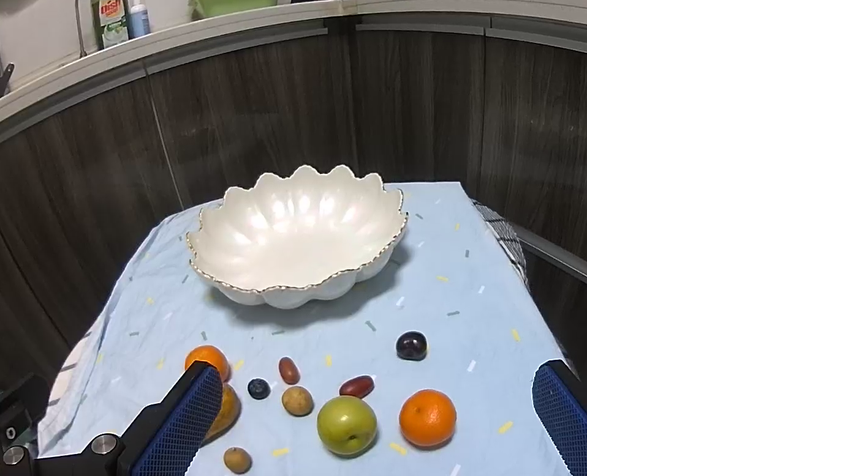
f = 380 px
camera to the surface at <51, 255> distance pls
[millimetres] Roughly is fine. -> 666
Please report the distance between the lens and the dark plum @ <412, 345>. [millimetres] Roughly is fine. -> 326
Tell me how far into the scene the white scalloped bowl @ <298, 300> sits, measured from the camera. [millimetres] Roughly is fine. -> 385
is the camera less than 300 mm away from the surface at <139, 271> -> no
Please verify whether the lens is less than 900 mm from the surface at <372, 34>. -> yes
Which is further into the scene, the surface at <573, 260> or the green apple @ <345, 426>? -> surface at <573, 260>
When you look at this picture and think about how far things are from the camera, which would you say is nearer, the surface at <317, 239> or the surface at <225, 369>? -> surface at <225, 369>
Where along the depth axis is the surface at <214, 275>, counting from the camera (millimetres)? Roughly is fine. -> 454
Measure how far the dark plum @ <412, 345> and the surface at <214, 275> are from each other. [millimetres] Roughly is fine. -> 248
